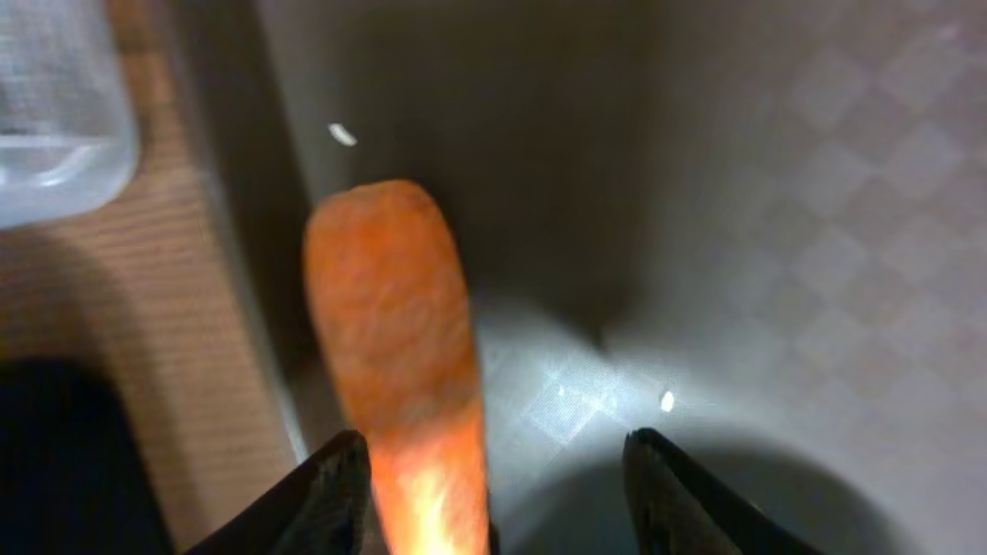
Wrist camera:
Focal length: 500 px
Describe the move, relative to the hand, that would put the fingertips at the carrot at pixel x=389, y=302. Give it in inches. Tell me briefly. 0.7in left, 1.2in up and 0.2in forward, gripper frame.
